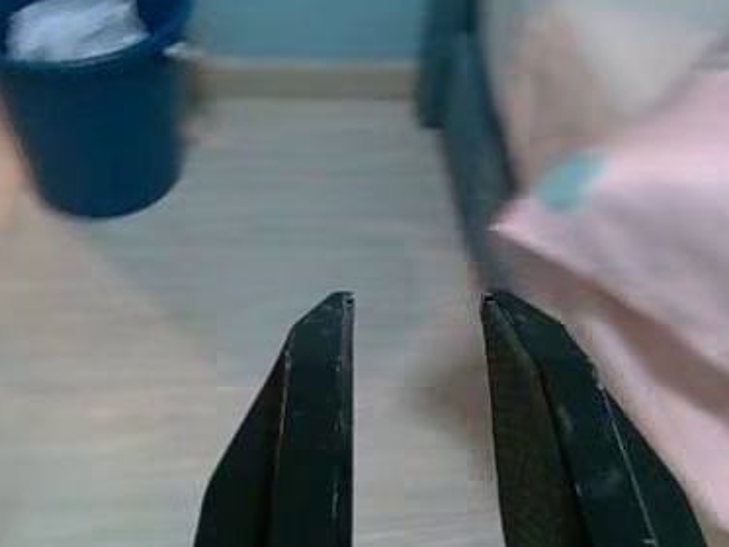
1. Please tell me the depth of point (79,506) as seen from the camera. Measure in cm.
82.7 cm
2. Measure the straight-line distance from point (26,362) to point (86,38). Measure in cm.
41.5 cm
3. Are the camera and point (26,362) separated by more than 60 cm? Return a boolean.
true
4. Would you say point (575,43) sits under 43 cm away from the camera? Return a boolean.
false
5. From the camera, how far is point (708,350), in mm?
405 mm
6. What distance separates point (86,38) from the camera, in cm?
99.1 cm
